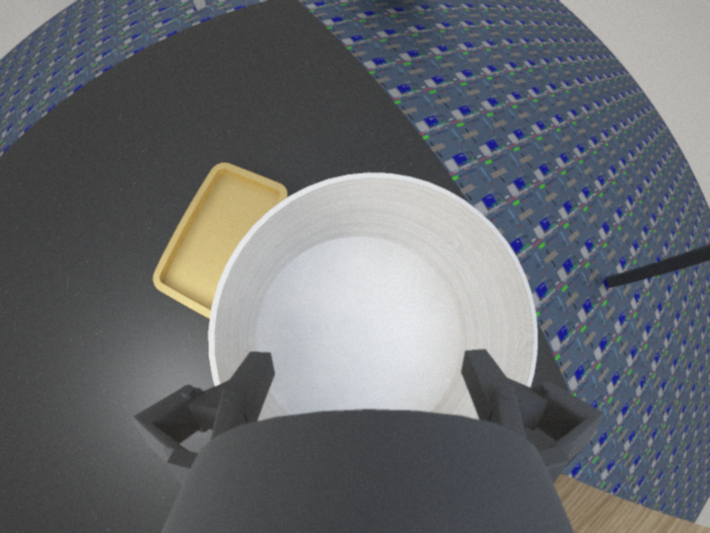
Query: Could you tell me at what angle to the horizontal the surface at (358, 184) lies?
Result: about 89°
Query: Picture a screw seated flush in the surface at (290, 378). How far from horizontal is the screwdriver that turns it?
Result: about 90°
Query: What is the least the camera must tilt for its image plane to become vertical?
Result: about 75°
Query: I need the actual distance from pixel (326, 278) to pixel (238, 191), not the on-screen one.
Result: about 15 cm
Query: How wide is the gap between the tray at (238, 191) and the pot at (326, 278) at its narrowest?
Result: about 2 cm
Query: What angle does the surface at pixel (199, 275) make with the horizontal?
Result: about 0°
